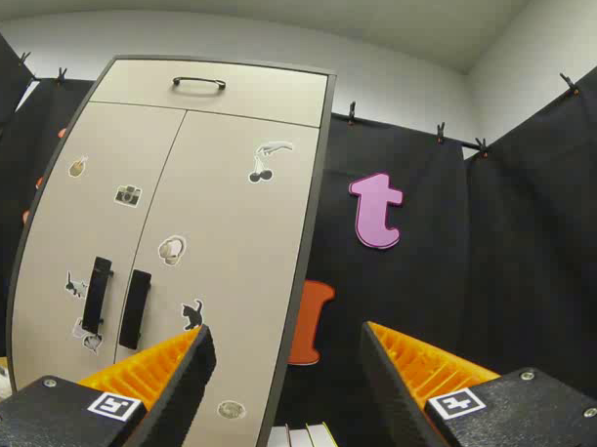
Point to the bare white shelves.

The camera can't see the bare white shelves from here.

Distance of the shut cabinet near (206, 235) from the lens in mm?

Approximately 476 millimetres.

